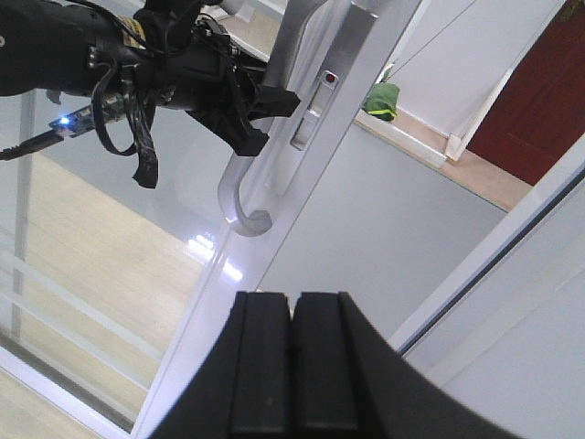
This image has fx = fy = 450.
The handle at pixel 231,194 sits 49.7 centimetres from the camera.
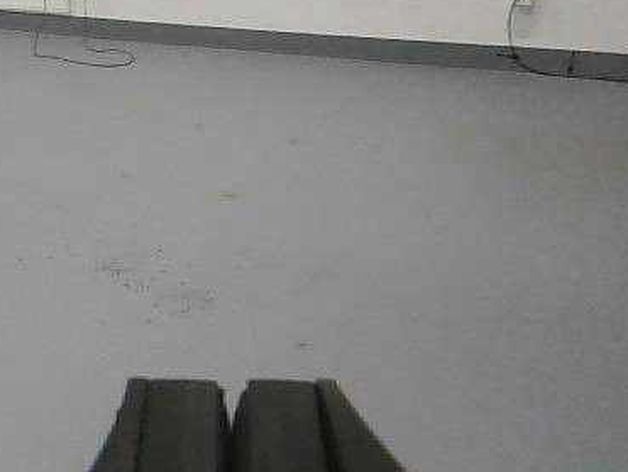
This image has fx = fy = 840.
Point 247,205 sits 229.0 centimetres from the camera.
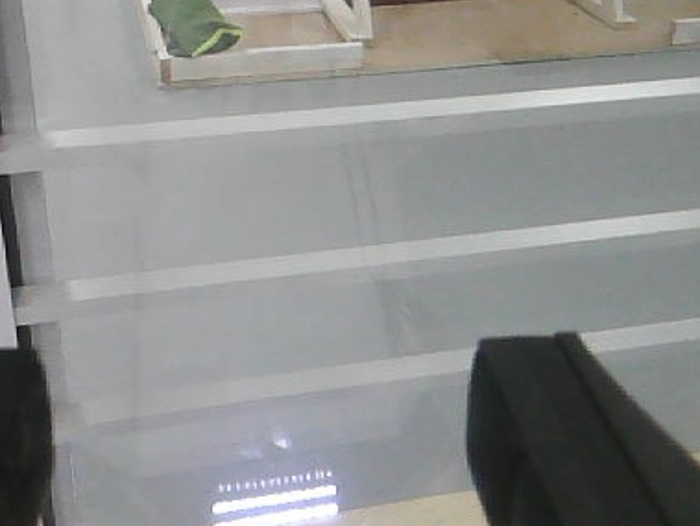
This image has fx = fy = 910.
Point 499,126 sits 36.3 centimetres from the camera.
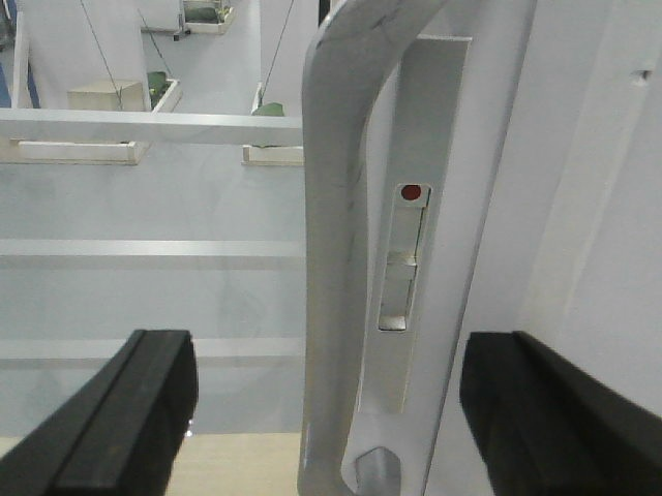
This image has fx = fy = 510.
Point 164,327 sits 32.1 centimetres from the camera.
